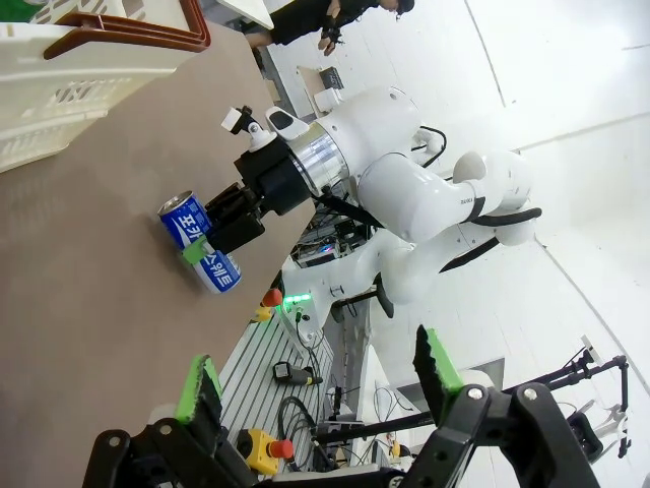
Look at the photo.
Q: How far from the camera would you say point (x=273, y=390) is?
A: About 33.4 in
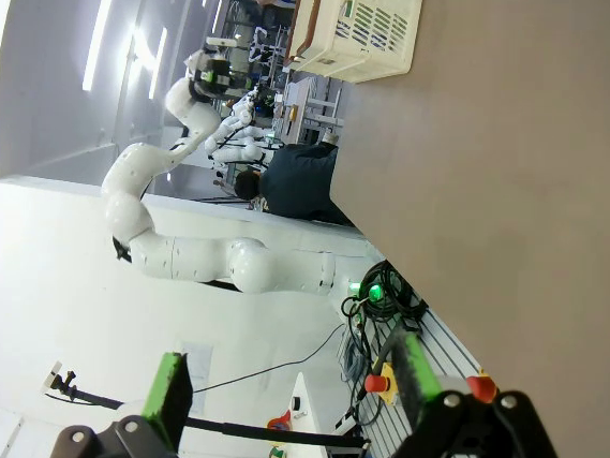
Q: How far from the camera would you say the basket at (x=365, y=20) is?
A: About 25.1 in
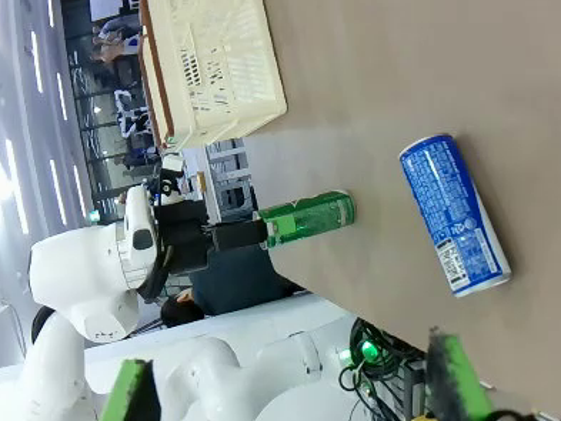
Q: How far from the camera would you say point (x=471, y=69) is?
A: About 15.6 in
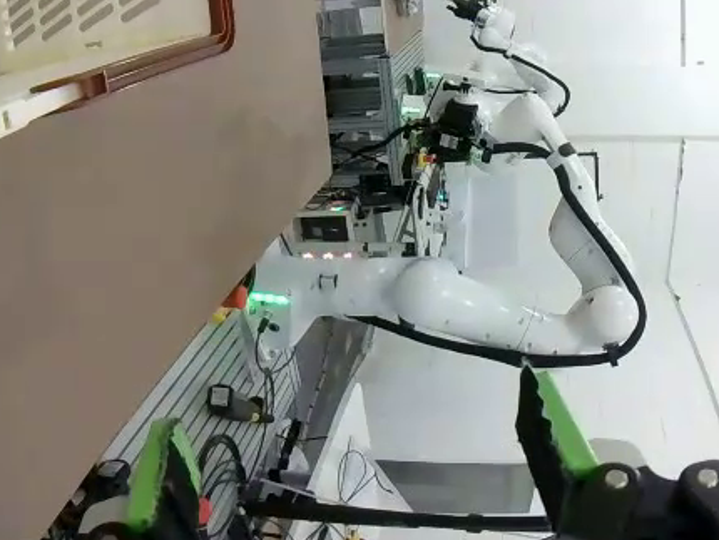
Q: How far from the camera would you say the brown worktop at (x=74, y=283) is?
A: About 19.5 in
